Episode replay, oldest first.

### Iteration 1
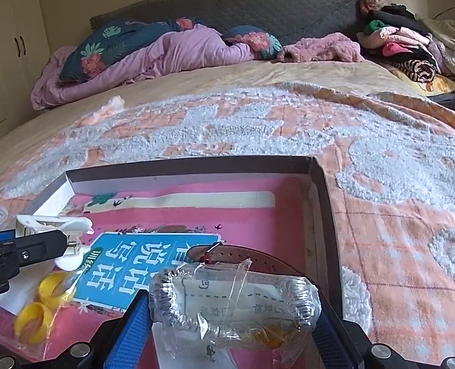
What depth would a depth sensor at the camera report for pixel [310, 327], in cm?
9.1 centimetres.
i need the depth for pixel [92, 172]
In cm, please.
31.3 centimetres.

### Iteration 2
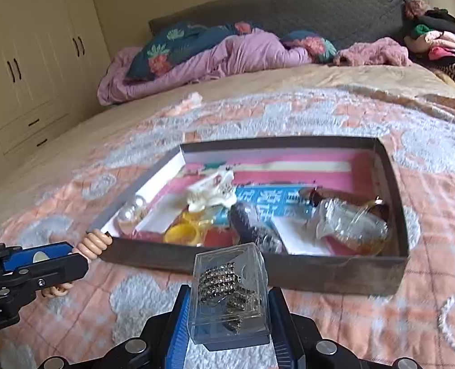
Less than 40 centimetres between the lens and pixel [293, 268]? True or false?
True.
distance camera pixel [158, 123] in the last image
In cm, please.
75.4 centimetres.
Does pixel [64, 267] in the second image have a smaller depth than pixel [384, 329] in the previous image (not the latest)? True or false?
False.
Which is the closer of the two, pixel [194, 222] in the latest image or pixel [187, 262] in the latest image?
Pixel [187, 262] in the latest image.
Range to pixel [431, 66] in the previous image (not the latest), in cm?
106.0 centimetres.
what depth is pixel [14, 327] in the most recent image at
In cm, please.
21.7 centimetres.
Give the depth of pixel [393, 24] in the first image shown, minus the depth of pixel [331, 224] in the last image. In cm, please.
96.6 centimetres.
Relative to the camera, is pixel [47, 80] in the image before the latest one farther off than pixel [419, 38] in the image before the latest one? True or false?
True.
